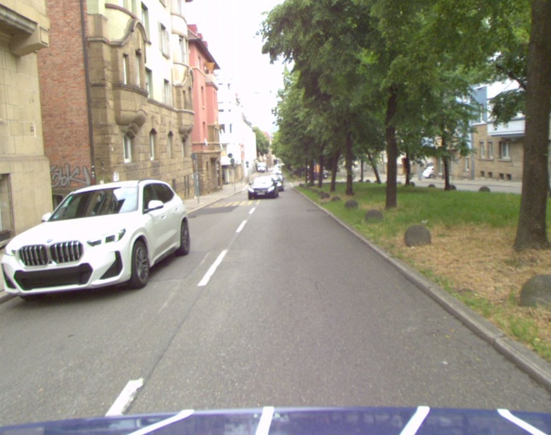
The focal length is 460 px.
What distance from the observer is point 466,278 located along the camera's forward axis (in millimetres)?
6743

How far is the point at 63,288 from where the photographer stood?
5890mm

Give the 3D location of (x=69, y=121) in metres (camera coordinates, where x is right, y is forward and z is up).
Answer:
(-8.03, 17.38, 3.76)

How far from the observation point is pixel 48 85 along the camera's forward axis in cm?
1714

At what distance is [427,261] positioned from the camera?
8.15 metres

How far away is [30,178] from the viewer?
11.9m

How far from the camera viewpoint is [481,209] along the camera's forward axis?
46.7 ft

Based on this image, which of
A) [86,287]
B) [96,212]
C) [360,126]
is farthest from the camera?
[360,126]

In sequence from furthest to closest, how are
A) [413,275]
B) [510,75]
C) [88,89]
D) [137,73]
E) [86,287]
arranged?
[137,73] > [88,89] > [510,75] > [413,275] > [86,287]

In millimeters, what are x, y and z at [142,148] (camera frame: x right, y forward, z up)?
(-6400, 21710, 3342)

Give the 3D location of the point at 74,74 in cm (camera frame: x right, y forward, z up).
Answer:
(-776, 1709, 551)

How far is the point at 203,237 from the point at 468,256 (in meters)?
7.20

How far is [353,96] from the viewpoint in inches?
459

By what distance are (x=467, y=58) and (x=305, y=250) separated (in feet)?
16.9

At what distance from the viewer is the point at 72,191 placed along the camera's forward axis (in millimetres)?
17777

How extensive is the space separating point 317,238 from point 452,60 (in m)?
5.97

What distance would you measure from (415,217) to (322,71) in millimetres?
5198

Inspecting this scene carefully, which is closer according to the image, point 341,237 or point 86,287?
point 86,287

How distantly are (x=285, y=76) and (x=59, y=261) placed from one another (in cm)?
3244

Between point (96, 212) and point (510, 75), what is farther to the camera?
point (510, 75)

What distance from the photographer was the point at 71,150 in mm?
17574

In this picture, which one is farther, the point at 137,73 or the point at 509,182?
the point at 509,182

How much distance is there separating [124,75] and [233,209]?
8088mm
